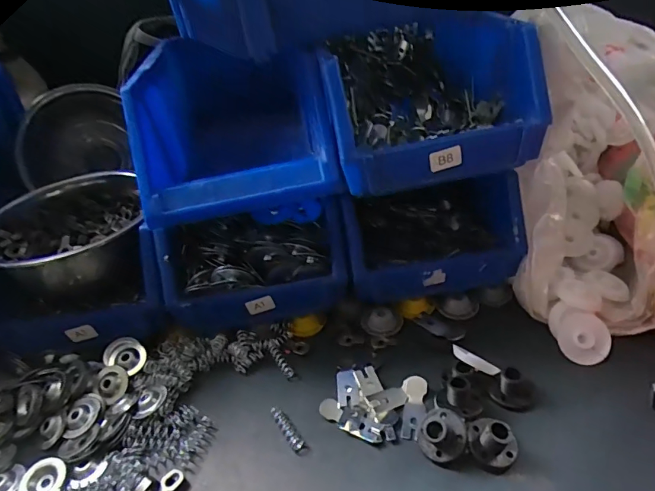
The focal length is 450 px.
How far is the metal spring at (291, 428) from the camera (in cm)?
42.0
